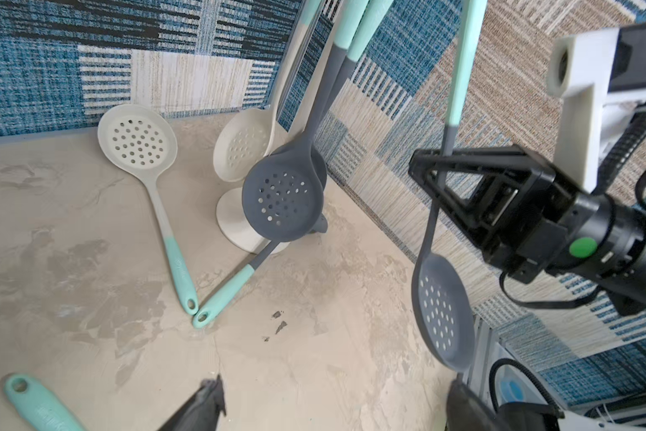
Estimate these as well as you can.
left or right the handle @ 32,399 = Left.
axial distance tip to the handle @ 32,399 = 9.2 centimeters.
